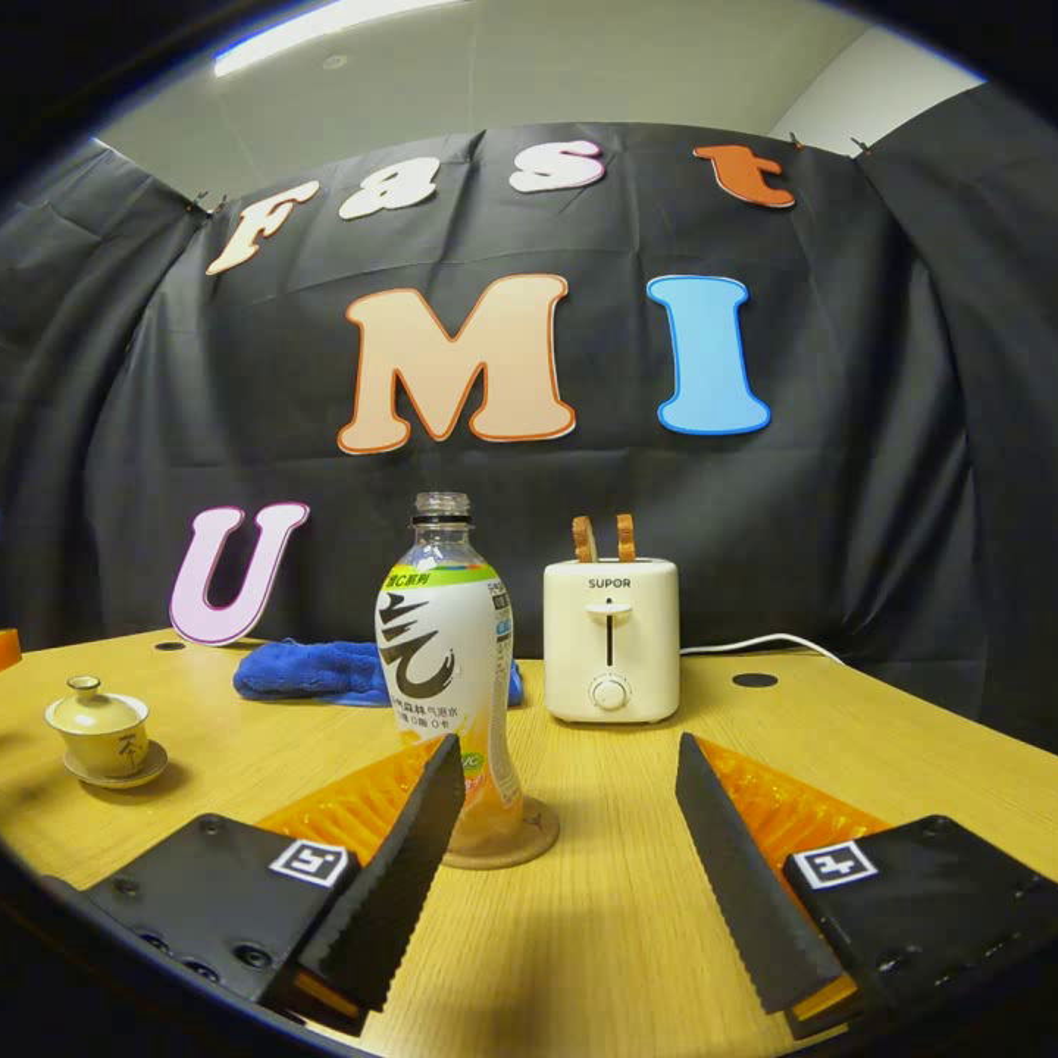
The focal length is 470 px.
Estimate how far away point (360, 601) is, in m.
0.700
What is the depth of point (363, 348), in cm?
69.4
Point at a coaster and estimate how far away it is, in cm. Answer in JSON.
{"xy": [532, 839], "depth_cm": 21.0}
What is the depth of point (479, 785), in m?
0.190
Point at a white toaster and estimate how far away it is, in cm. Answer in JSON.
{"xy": [612, 600], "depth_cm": 39.7}
